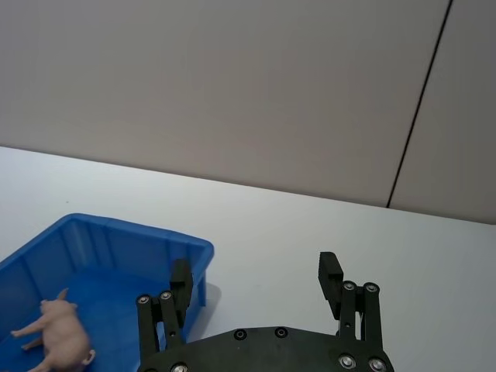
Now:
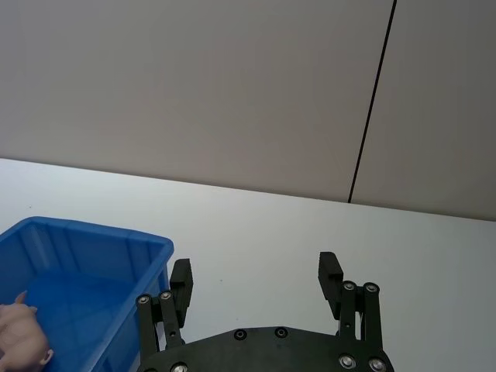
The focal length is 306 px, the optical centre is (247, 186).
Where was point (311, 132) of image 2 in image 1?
[352, 133]
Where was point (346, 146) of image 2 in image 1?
[389, 148]
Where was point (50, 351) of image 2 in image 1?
[92, 351]
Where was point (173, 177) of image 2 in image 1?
[205, 176]
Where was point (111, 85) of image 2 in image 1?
[148, 82]
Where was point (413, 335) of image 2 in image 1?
[469, 357]
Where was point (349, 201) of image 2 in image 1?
[387, 205]
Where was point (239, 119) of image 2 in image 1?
[277, 118]
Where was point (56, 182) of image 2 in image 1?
[92, 178]
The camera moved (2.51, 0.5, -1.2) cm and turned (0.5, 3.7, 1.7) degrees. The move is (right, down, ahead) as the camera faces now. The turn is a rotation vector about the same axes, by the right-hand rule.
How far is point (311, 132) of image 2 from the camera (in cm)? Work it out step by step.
Match in image 1: (352, 133)
Lens distortion: small
Without the rotation = (352, 133) rotated by (-0.5, -3.7, -1.7) degrees = (329, 134)
Parallax in x = 329 − 311 = 18 px
Pixels from centre = 329 − 247 = 82 px
Depth = (focal length × move right − pixels from centre × move ahead) / parallax = (306 × 2.51 − 82 × (-1.2)) / 18 = (768.06 − (-98.4)) / 18 = 866.46 / 18 = 48.1 cm
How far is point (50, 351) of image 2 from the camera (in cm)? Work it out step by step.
Match in image 1: (92, 351)
Lens distortion: small
Without the rotation = (92, 351) rotated by (-0.5, -3.7, -1.7) degrees = (71, 365)
Parallax in x = 71 − 50 = 21 px
Pixels from centre = 71 − 247 = -176 px
Depth = (focal length × move right − pixels from centre × move ahead) / parallax = (306 × 2.51 − (-176) × (-1.2)) / 21 = (768.06 − 211.2) / 21 = 556.86 / 21 = 26.5 cm
